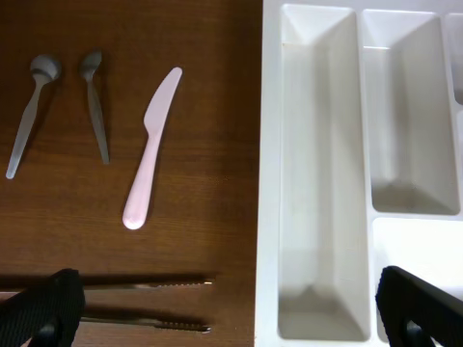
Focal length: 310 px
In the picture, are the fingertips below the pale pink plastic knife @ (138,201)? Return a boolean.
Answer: true
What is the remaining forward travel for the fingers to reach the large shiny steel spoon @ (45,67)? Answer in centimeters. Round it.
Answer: 27
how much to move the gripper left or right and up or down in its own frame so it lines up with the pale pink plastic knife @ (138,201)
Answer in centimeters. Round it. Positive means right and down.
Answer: -9, 8
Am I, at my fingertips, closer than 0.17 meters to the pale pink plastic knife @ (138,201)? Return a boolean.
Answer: false
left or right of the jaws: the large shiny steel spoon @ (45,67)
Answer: left
